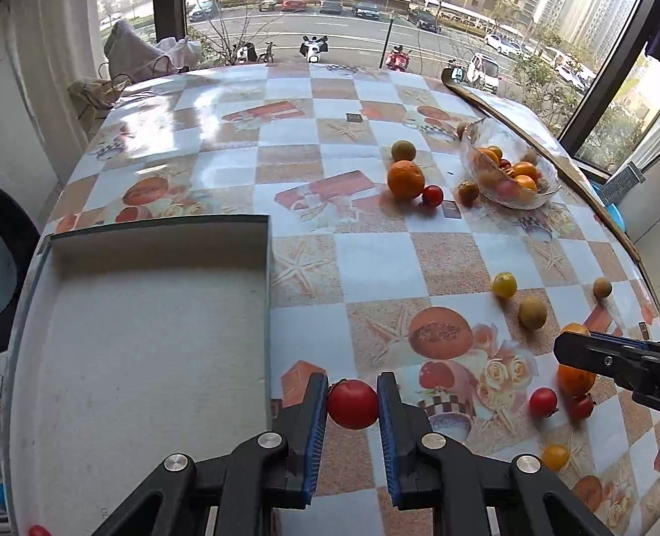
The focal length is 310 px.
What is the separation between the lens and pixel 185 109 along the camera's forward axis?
36.0 cm

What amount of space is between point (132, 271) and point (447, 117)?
0.447 meters

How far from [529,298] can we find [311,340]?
0.178 meters

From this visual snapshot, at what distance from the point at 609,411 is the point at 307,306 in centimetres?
30.2

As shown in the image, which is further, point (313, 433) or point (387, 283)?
point (387, 283)

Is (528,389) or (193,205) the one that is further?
(193,205)

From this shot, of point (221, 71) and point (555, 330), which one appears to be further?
point (221, 71)

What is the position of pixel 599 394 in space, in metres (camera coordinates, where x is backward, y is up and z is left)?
(-0.190, -0.111, -0.253)

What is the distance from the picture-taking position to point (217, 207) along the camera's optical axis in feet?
0.856

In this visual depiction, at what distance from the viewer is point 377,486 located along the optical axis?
0.152 meters

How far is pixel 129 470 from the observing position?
0.135 m

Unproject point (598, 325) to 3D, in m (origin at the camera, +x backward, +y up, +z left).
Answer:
(-0.231, -0.052, -0.282)

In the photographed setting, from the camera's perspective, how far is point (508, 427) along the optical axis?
17.6cm

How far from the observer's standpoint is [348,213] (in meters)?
0.269

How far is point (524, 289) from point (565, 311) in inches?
2.14

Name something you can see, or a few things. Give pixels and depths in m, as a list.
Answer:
- grey tray (149, 341): 0.186 m

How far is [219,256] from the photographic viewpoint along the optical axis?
0.228 metres

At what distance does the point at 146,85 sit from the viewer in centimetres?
39.7
